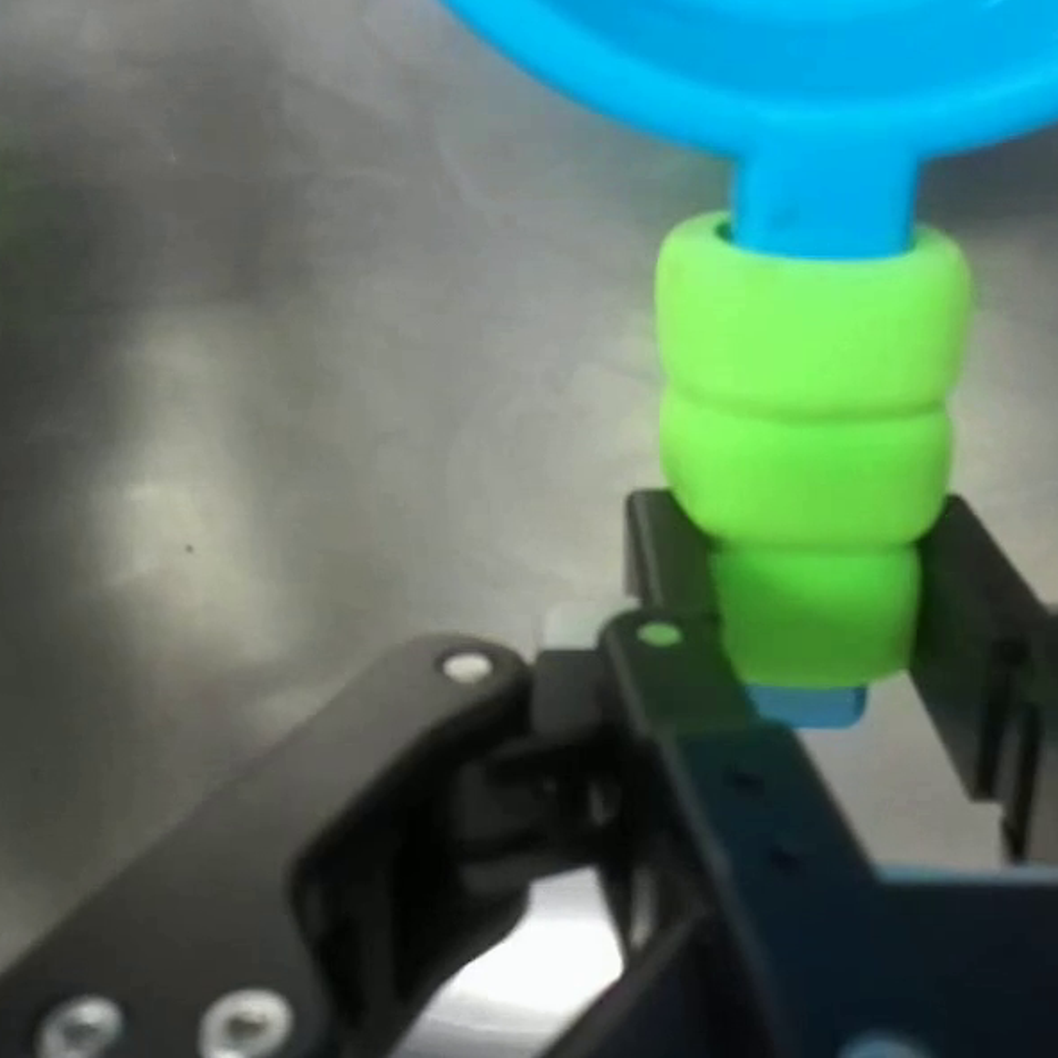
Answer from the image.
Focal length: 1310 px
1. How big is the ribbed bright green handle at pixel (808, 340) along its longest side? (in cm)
I'd say 5.1 cm.
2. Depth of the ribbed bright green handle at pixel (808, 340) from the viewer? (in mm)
Roughly 145 mm.
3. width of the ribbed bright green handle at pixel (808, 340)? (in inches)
1.3 in, roughly.
